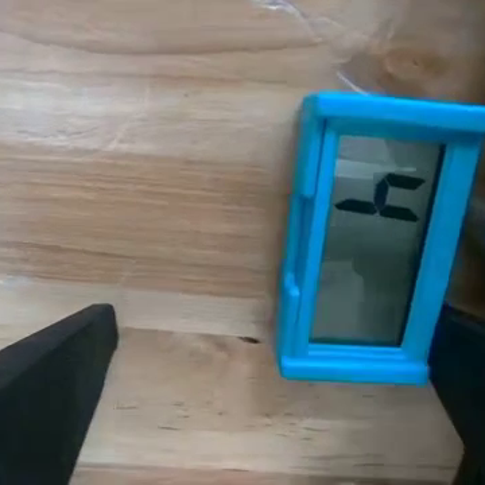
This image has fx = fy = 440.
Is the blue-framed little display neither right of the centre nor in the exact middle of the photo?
No
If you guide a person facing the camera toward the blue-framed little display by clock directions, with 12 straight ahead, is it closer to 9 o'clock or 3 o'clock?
9 o'clock
